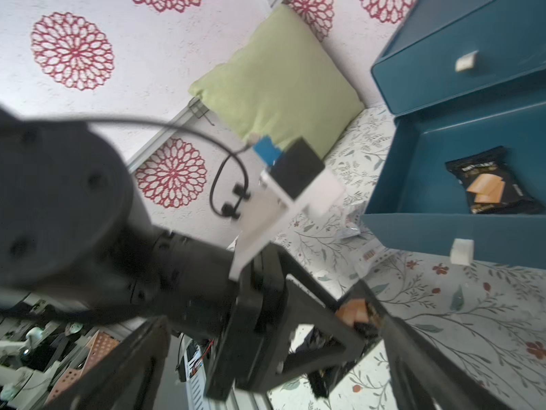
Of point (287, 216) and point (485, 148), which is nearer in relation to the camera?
point (287, 216)

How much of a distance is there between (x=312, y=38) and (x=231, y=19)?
275mm

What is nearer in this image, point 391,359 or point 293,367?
point 391,359

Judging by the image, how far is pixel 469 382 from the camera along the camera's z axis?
0.063m

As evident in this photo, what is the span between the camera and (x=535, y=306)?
0.223 metres

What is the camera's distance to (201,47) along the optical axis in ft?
2.331

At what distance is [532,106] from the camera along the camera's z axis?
257 mm

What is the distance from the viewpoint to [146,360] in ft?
0.281

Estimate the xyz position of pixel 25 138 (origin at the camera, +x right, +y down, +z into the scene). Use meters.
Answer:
(-0.078, -0.020, 0.073)

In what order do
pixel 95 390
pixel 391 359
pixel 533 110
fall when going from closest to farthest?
pixel 95 390
pixel 391 359
pixel 533 110

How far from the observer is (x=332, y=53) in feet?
2.474

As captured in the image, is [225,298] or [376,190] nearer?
[225,298]

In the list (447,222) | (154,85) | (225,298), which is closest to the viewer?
(225,298)

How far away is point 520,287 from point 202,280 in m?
0.321

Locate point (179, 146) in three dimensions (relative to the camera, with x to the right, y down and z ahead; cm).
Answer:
(-29.9, -17.6, 73.1)

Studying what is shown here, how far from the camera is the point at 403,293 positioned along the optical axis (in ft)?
1.023

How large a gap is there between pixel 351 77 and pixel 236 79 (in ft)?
1.373

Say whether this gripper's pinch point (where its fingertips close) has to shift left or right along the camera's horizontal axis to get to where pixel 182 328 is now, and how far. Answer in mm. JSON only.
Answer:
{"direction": "left", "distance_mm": 57}

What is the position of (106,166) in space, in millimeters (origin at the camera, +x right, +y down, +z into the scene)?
(-55, -12, 76)

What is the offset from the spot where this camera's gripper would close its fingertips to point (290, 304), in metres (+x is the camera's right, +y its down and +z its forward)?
(0.009, 0.003, 0.034)

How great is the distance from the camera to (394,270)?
34.1cm

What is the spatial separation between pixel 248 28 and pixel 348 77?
0.373 meters

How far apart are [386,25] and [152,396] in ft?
2.593

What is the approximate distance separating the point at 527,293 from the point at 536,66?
206mm

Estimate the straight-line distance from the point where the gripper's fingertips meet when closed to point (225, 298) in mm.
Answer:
52

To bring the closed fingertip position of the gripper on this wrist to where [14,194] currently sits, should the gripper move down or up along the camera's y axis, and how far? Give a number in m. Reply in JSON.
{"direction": "up", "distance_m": 0.052}

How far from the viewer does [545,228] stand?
6.19 inches
